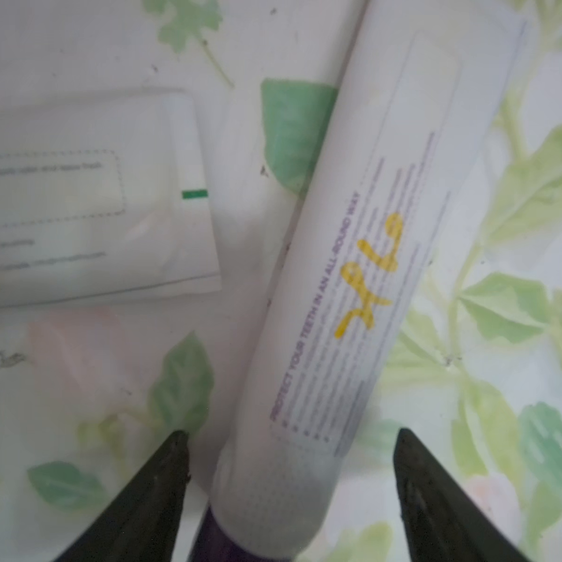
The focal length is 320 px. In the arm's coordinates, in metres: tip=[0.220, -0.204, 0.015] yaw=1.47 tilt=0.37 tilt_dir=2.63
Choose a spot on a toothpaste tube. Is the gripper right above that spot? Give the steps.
Toothpaste tube: at (366, 253)
Spot straight below the gripper: (297, 451)
Offset right in the picture ~ 0.019 m
Offset up in the picture ~ 0.056 m
Picture right, in the arm's axes = (cos(yaw), sin(yaw)) = (cos(1.47), sin(1.47)) = (0.101, 0.995)
Picture up, in the arm's axes = (-sin(yaw), cos(yaw)) = (-0.995, 0.101)
Move = offset right * picture right + offset up * picture up = 0.019 * (0.101, 0.995) + 0.056 * (-0.995, 0.101) = (-0.054, 0.025) m
New position = tip + move = (0.220, -0.204) + (-0.054, 0.025) = (0.166, -0.179) m
Length of the move = sqrt((-0.054)**2 + 0.025**2) = 0.060 m
Lined up (within 0.02 m)? 0.060 >= 0.02, so no
